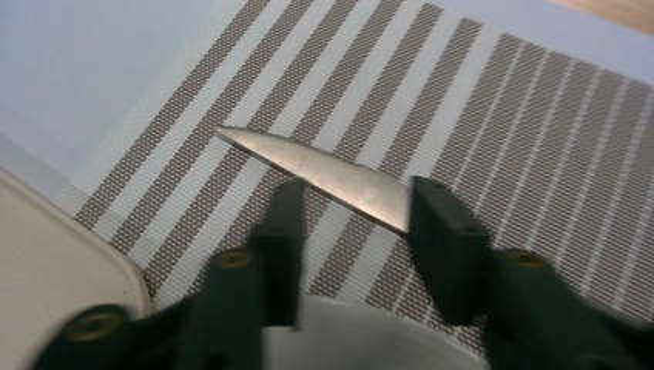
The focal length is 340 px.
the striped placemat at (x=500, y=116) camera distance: 16.4 centimeters
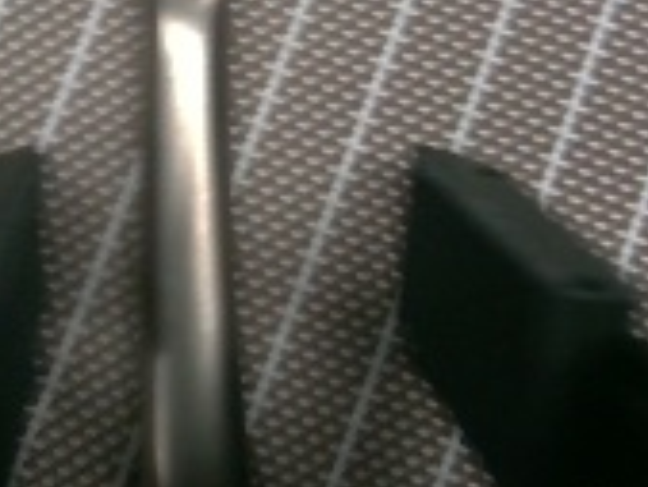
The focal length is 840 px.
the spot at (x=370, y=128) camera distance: 11.5 centimeters
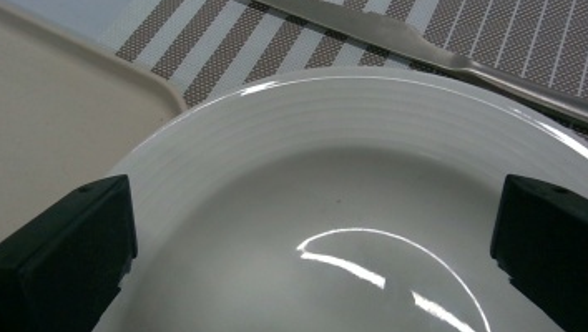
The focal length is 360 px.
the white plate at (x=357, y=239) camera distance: 13.9 centimeters
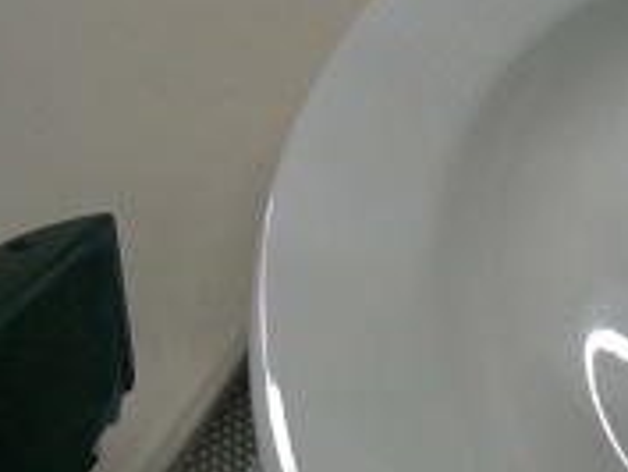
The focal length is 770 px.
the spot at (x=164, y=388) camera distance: 16.2 centimeters
